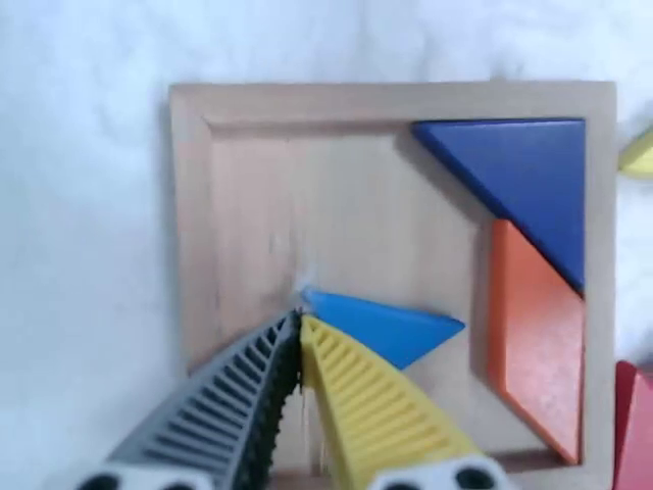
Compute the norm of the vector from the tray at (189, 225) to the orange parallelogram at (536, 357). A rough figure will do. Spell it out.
Nine centimetres
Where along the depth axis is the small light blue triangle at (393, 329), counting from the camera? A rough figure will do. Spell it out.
Twelve centimetres
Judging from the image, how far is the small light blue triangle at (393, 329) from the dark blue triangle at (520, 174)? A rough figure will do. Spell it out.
Five centimetres
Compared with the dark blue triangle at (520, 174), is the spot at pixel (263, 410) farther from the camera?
No
